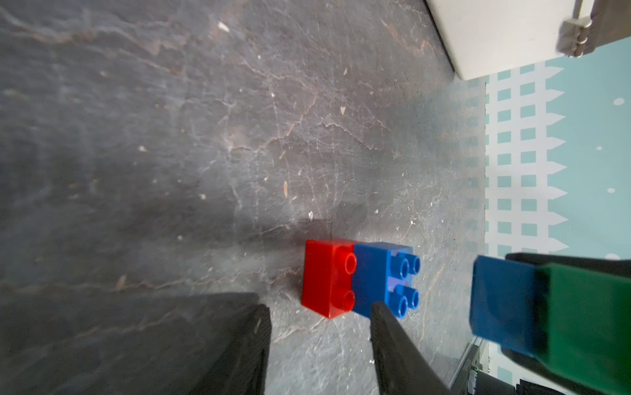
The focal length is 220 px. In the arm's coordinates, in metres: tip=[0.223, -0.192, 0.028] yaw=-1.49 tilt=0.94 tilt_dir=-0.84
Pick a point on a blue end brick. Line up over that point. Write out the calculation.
Blue end brick: pixel (388, 264)
Spot straight below the gripper: (289, 303)
Error right in the picture: about 0.030 m
Error up in the picture: about 0.019 m
Picture right, in the arm's axes = (cos(yaw), sin(yaw)) = (cos(-1.49), sin(-1.49)) = (0.081, -0.997)
Picture up, in the arm's axes = (-sin(yaw), cos(yaw)) = (0.997, 0.081)
Move = error right * picture right + error up * picture up = 0.030 * (0.081, -0.997) + 0.019 * (0.997, 0.081) = (0.021, -0.028) m
Target = tip + move = (0.223, -0.192) + (0.021, -0.028) = (0.244, -0.220) m
Length of the move = sqrt(0.021^2 + (-0.028)^2) = 0.035 m
Lined up before the move (within 0.02 m)? 0.035 >= 0.02, so no
